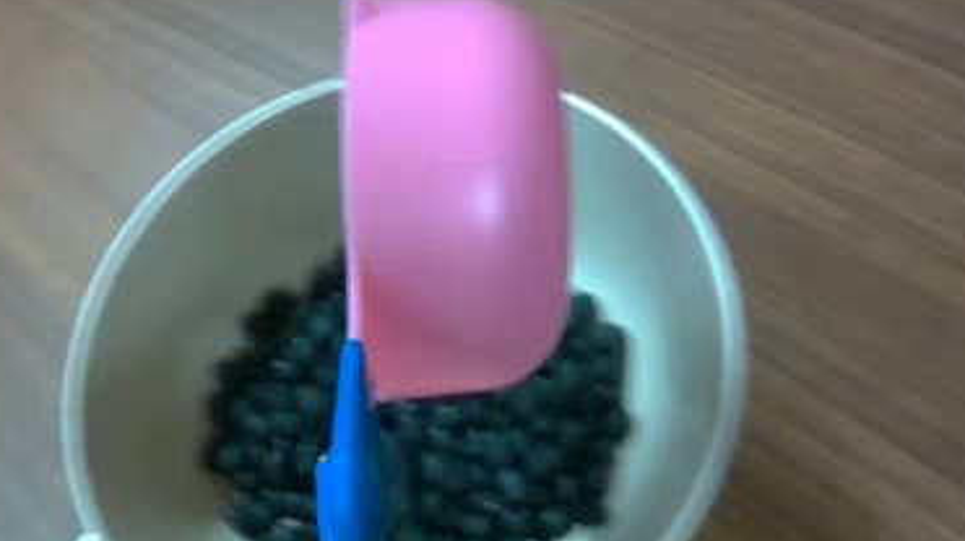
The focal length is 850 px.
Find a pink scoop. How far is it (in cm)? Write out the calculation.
Location: (459, 165)
Edge pixels: (344, 197), (568, 197)
Size in pixels = 568 - 344 = 224 px
True size ≈ 3.3 cm
Distance = focal length × true size / size in pixels = 850 × 3.3 / 224 = 12.5 cm
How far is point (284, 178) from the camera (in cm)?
26.1
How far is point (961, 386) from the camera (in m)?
0.261
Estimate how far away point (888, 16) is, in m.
0.319
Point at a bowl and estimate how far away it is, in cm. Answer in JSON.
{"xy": [227, 235], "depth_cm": 26.1}
